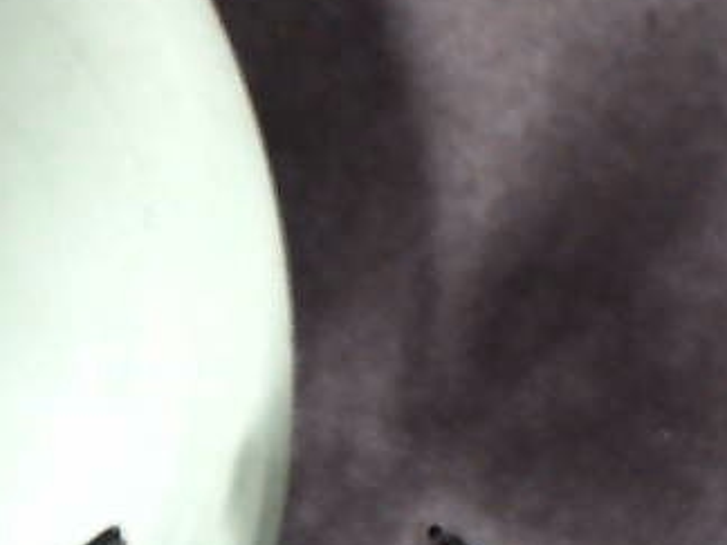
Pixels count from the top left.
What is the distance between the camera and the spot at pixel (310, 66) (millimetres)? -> 149 millimetres
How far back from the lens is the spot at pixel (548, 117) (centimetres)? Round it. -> 14 centimetres
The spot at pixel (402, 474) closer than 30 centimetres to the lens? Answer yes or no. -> yes
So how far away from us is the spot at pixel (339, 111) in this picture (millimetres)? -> 148 millimetres
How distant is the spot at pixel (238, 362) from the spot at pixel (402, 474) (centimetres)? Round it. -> 3 centimetres
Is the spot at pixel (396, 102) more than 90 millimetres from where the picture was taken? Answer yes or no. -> yes
